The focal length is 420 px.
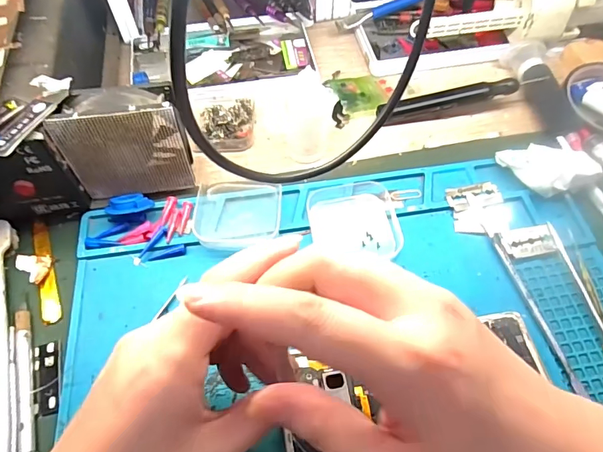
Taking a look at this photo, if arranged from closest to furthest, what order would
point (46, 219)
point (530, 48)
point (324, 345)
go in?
point (324, 345) → point (46, 219) → point (530, 48)

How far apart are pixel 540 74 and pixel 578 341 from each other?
250mm

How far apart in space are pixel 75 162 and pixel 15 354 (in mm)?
131

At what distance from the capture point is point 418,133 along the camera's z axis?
37.9 cm

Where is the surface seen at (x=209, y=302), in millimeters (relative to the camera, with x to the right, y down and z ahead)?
(-33, 27, 151)

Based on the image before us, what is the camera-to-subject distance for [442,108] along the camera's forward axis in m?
0.378

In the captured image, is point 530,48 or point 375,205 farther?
point 530,48

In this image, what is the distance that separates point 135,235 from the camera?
0.314 m

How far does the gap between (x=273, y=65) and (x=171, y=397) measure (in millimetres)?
341

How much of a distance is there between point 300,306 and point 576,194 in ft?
0.958

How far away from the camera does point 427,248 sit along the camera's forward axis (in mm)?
316

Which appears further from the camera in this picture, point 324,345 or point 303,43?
point 303,43

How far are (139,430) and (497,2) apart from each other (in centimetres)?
46.6

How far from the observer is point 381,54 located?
0.434m

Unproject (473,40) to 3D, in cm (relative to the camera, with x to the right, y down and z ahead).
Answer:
(18.1, -19.5, 44.4)

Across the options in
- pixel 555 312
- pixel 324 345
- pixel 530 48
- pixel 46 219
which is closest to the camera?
pixel 324 345

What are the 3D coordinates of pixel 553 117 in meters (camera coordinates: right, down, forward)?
(0.226, -0.097, 0.379)

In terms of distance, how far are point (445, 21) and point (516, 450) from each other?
36.7 cm

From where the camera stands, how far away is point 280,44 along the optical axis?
1.430ft

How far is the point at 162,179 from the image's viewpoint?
0.328m

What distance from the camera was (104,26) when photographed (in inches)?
17.10

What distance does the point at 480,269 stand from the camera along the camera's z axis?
1.007 ft
